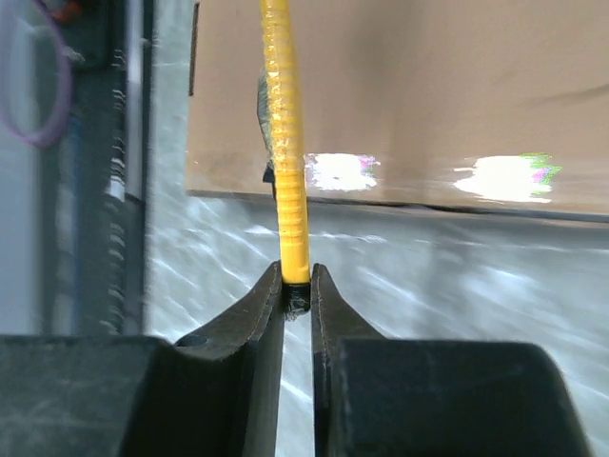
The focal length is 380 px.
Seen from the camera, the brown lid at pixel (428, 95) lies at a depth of 7in.
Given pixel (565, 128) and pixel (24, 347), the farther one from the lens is pixel (565, 128).
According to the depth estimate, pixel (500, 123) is 7in from the camera.
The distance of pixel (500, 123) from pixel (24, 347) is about 8in.
